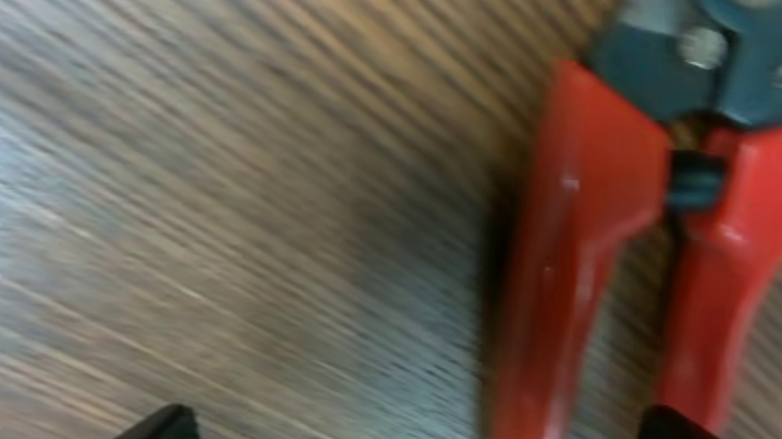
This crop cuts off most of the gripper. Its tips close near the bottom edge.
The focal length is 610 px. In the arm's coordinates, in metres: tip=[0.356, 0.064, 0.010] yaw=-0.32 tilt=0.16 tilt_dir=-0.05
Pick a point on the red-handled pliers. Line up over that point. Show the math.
Red-handled pliers: pixel (711, 42)
Going straight down, the gripper lands at: (401, 349)
Error right in the picture ≈ 0.043 m
Error up in the picture ≈ 0.058 m
Picture right, in the arm's axes = (cos(yaw), sin(yaw)) = (cos(-0.32), sin(-0.32)) = (0.949, -0.315)
Picture up, in the arm's axes = (-sin(yaw), cos(yaw)) = (0.315, 0.949)
Move = error right × picture right + error up × picture up = 0.043 × (0.949, -0.315) + 0.058 × (0.315, 0.949) = (0.059, 0.041) m
Target = tip + move = (0.356, 0.064) + (0.059, 0.041) = (0.415, 0.105) m
Length of the move = √(0.059² + 0.041²) = 0.072 m
Lined up already (within 0.02 m)? 0.072 ≥ 0.02, so no
